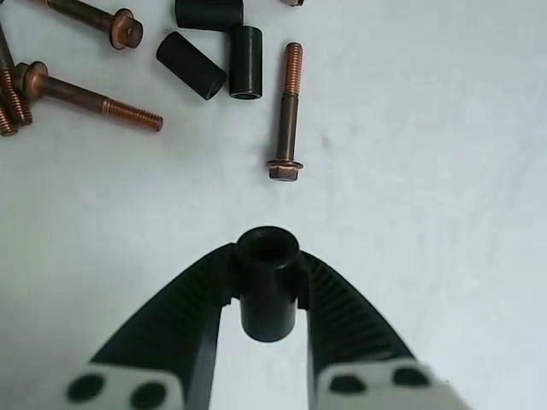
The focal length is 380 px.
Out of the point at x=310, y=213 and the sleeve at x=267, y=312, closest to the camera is the sleeve at x=267, y=312.
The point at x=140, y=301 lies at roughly 21 cm from the camera.
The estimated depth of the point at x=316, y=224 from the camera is 22 cm.
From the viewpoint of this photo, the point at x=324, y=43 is 21 cm away.
